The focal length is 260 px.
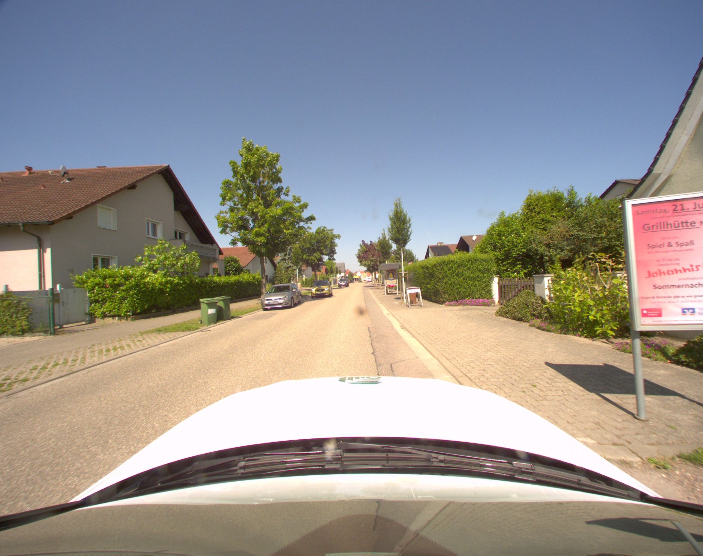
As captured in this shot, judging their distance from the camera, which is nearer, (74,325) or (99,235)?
(74,325)

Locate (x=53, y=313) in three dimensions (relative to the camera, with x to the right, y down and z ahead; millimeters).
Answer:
(-10521, 1285, 9137)

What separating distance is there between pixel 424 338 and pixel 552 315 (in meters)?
4.09

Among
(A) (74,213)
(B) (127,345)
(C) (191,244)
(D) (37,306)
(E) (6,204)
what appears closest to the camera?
(B) (127,345)

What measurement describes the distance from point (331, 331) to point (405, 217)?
970 cm

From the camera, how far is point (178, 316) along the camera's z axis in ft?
43.9

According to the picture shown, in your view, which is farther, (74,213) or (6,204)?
(6,204)

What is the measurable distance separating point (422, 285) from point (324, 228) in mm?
26255

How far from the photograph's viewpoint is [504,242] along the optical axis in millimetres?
14259

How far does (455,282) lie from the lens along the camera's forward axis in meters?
12.7

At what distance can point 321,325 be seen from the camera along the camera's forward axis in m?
8.84

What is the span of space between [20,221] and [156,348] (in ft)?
36.7

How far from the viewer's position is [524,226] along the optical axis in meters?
14.7

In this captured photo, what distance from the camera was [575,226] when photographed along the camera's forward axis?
12.3m

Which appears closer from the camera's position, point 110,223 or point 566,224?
point 566,224

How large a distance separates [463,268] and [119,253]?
1934 centimetres

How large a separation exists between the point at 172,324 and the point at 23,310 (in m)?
4.43

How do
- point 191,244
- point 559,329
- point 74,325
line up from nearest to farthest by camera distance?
point 559,329 < point 74,325 < point 191,244

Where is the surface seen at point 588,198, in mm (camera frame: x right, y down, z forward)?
(12256, -4073, 13900)

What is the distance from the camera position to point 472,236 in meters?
49.9

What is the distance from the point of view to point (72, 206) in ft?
41.9

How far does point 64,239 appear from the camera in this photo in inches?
495

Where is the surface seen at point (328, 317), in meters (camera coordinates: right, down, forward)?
(-1.14, 1.62, 10.62)
